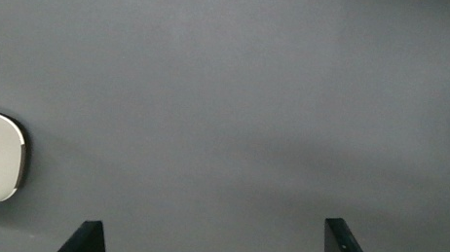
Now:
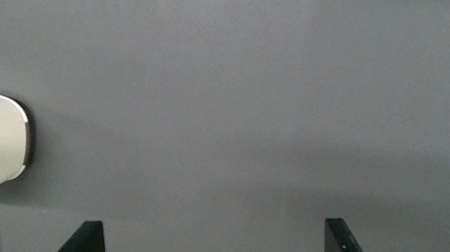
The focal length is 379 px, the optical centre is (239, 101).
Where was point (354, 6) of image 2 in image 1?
[374, 61]
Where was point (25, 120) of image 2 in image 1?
[22, 142]
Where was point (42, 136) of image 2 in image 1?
[37, 160]
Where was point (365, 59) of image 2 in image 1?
[381, 116]
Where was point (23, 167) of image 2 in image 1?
[15, 190]
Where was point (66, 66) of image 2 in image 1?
[70, 91]
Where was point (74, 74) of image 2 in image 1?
[78, 99]
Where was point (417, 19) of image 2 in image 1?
[438, 81]
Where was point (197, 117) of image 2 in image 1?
[201, 157]
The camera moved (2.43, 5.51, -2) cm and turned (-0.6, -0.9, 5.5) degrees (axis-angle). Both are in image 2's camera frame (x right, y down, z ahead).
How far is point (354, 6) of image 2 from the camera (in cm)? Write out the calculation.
Same point in image 1: (374, 61)
Lens distortion: small
Corrected for the turn = (374, 61) rotated by (0.6, 0.9, -5.5) degrees = (376, 44)
Shift in y = 44 − 6 = 38 px
Pixels from centre = 44 − 101 = -57 px
Depth = (focal length × move down − pixels from centre × move ahead) ÷ shift = (379 × 5.51 − (-57) × (-2)) ÷ 38 = (2088.29 − 114) ÷ 38 = 1974.29 ÷ 38 = 52.0 cm
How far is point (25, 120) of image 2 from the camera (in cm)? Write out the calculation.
Same point in image 1: (22, 142)
Lens distortion: small
Corrected for the turn = (22, 142) rotated by (0.6, 0.9, -5.5) degrees = (35, 158)
Shift in y = 158 − 120 = 38 px
Pixels from centre = 158 − 101 = 57 px
Depth = (focal length × move down − pixels from centre × move ahead) ÷ shift = (379 × 5.51 − 57 × (-2)) ÷ 38 = (2088.29 − (-114)) ÷ 38 = 2202.29 ÷ 38 = 58.0 cm
